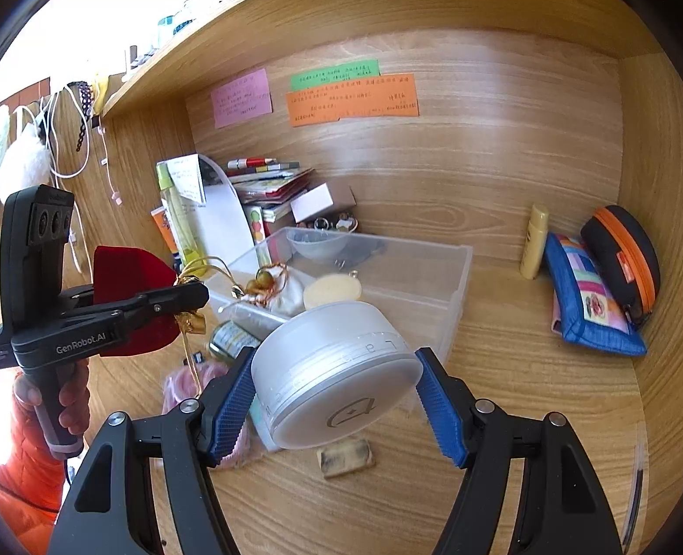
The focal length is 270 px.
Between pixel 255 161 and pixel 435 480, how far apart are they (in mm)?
488

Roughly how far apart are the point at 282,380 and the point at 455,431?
55mm

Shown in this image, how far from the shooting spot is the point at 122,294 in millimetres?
132

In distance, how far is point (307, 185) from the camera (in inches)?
16.83

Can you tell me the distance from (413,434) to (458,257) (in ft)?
0.59

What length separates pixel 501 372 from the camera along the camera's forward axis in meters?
0.21

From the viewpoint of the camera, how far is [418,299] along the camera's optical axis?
1.041 feet

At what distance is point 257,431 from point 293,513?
3.20 inches

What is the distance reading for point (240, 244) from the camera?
1.346ft

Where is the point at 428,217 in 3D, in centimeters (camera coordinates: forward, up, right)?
(39.0, 9.1, 13.2)

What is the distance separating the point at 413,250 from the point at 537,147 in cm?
23.6

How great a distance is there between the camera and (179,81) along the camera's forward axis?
29.2 centimetres

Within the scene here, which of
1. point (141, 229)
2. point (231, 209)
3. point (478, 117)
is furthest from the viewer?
point (141, 229)

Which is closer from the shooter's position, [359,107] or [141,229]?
[359,107]

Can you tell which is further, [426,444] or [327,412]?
[426,444]

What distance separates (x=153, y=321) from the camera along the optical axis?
14.1cm

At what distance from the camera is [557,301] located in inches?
9.01

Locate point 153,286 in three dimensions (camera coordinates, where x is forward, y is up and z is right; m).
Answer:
(0.156, -0.005, -0.131)

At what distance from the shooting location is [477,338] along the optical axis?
256 millimetres

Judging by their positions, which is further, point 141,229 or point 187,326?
point 141,229

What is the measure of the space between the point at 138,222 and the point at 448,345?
539 millimetres

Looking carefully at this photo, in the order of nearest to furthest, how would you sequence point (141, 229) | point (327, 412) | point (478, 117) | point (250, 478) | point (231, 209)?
point (327, 412), point (250, 478), point (478, 117), point (231, 209), point (141, 229)

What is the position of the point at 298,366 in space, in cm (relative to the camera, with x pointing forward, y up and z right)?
(7.9, -2.7, -1.3)
